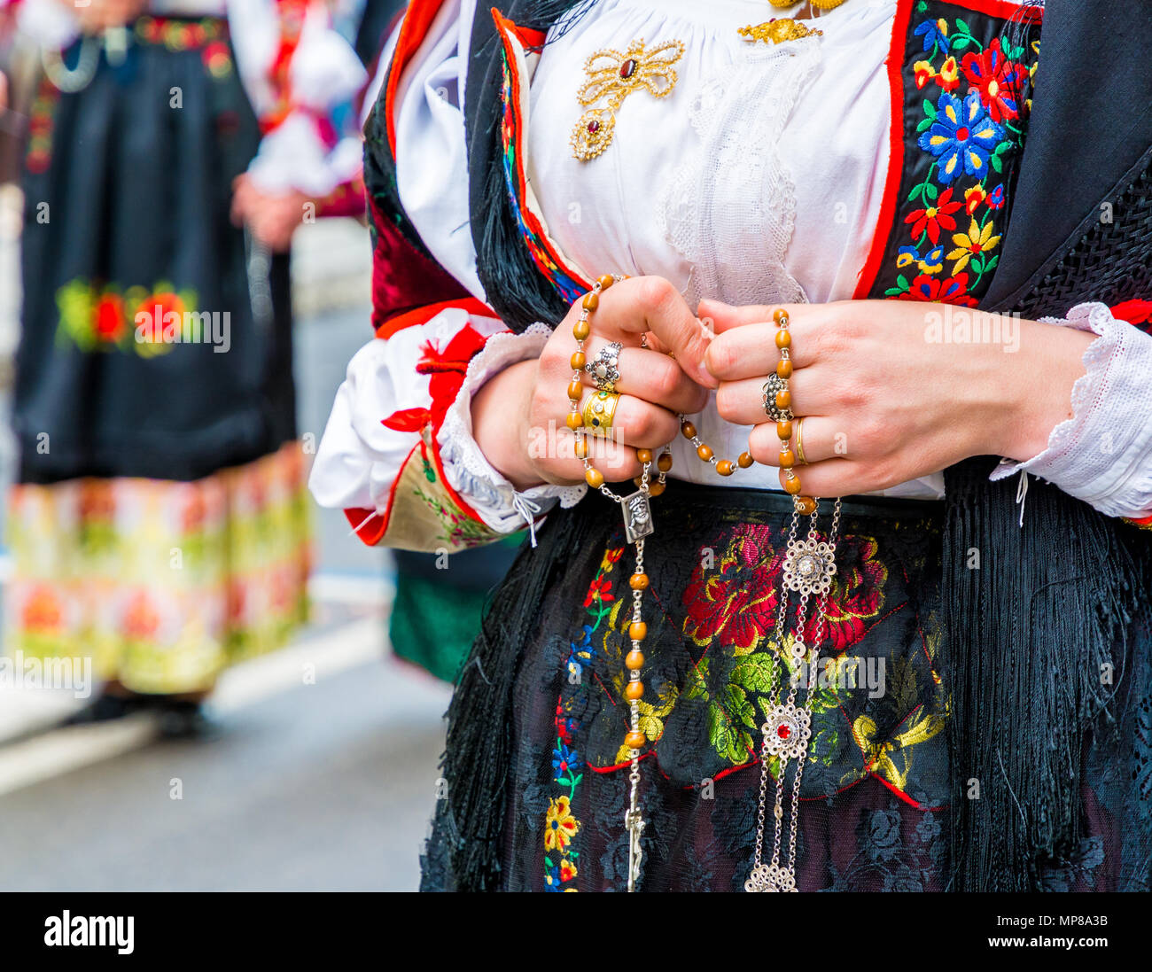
Please give distance of the gold embroidered ornament located at (618, 88) from the black skirt located at (138, 262).
A. 136 centimetres
B. 88 centimetres
A.
Please give distance of point (3, 31) from point (438, 92).
A. 135 centimetres
B. 83 centimetres
A.
Please give distance of point (289, 3) from point (804, 253).
A. 143 centimetres
B. 74 centimetres
A.
